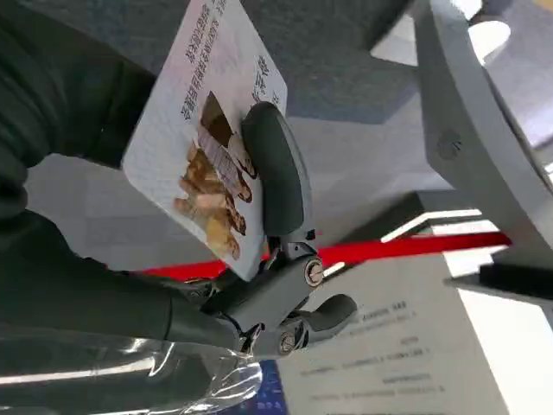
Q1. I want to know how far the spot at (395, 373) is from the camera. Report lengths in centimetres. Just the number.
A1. 333

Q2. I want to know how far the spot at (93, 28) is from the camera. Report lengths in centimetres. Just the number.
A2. 113

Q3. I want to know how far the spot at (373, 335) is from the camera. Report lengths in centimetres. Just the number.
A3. 357

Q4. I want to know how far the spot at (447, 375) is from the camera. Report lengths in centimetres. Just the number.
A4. 286

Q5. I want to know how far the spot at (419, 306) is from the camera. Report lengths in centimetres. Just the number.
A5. 308

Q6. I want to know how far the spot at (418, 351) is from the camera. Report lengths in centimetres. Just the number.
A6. 309

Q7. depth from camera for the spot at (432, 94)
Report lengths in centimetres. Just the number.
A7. 121

